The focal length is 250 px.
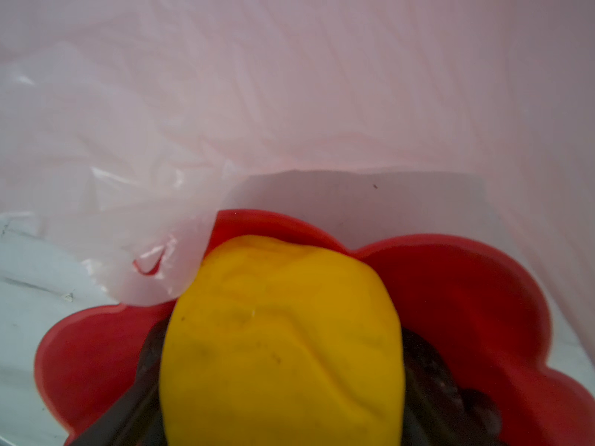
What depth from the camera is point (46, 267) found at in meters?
0.146

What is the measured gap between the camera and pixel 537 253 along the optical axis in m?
0.142

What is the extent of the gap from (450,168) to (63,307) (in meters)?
0.242

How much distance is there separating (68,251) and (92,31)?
0.372 ft

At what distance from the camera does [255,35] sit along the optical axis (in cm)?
10.3

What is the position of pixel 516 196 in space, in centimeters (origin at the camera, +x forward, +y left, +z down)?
(13.0, -10.7, -1.3)

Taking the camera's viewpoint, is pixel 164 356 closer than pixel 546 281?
Yes

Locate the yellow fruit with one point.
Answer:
[282,339]

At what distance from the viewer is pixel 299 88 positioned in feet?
0.364

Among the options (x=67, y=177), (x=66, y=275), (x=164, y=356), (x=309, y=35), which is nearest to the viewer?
(x=164, y=356)

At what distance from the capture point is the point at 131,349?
0.132 meters

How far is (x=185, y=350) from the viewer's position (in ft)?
0.211

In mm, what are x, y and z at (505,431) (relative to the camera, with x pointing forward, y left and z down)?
(136, -103, 97)

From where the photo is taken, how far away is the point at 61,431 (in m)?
0.203

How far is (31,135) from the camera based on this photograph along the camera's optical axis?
0.117 m

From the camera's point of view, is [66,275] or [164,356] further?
[66,275]

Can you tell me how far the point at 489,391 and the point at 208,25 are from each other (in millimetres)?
204
